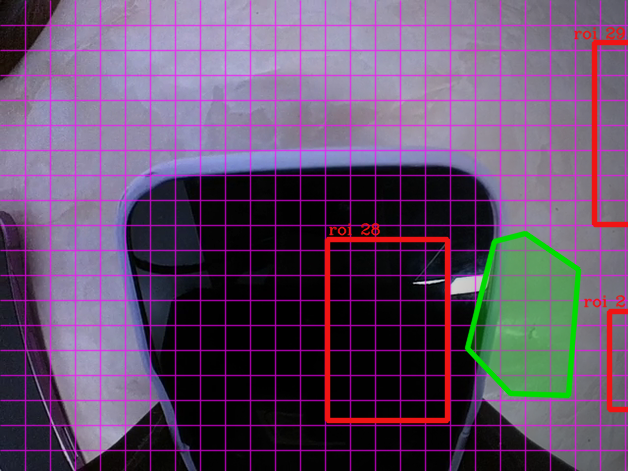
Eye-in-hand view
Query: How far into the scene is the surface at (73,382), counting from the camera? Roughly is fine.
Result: roughly 4 inches
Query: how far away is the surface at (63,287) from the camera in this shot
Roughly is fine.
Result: roughly 4 inches
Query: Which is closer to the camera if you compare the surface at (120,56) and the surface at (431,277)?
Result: the surface at (431,277)
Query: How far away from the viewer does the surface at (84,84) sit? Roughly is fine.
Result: roughly 4 inches
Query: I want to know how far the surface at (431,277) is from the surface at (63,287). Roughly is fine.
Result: roughly 5 inches
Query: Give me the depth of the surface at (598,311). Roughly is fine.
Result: roughly 4 inches
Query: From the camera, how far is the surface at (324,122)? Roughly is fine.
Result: roughly 4 inches
